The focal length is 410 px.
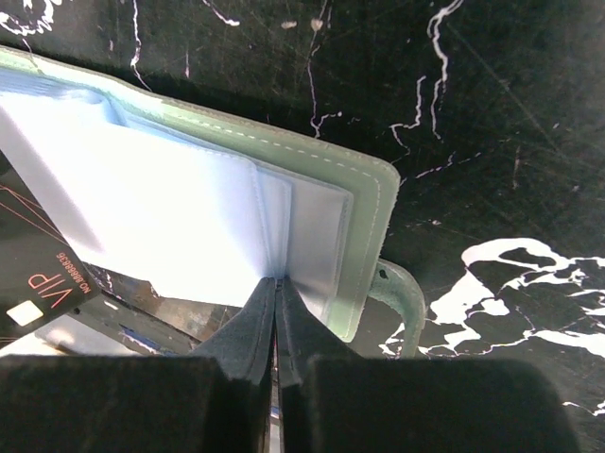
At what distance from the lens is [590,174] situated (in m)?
0.075

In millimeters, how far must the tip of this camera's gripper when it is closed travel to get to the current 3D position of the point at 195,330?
144

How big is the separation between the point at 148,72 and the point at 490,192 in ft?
0.272

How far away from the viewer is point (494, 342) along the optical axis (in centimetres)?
13.0

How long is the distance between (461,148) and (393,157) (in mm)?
14

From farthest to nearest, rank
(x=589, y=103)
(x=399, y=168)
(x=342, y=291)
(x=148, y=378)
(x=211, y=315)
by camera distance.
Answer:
1. (x=211, y=315)
2. (x=342, y=291)
3. (x=399, y=168)
4. (x=589, y=103)
5. (x=148, y=378)

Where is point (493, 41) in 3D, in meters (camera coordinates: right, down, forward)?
(0.030, -0.029, 0.065)

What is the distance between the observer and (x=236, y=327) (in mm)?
95

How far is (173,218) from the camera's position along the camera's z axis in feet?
0.410

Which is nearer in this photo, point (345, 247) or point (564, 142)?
point (564, 142)

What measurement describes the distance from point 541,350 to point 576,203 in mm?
62

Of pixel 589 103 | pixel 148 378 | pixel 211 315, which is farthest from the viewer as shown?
pixel 211 315

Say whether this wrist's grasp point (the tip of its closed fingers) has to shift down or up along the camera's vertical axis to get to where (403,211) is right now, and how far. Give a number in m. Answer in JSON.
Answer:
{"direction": "up", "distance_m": 0.024}

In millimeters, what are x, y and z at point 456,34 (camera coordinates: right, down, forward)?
(24, -30, 66)

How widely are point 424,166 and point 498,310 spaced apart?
0.179ft

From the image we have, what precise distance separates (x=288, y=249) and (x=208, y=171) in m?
0.033

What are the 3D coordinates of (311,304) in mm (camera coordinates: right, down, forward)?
(3, 26, 138)

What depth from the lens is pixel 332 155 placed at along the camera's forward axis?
9.0 centimetres

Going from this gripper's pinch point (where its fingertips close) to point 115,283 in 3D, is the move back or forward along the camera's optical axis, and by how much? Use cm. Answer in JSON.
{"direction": "forward", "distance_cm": 10.2}

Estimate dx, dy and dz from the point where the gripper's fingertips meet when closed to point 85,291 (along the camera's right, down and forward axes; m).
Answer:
(-0.076, 0.005, 0.008)

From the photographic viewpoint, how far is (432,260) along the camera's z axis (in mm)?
111

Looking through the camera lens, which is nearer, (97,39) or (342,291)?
(97,39)

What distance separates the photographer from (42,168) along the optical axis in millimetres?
125

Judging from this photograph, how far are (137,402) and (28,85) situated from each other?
0.110 metres

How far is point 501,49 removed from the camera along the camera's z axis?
0.214 ft

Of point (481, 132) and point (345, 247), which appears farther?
point (345, 247)

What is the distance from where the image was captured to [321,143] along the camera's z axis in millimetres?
91
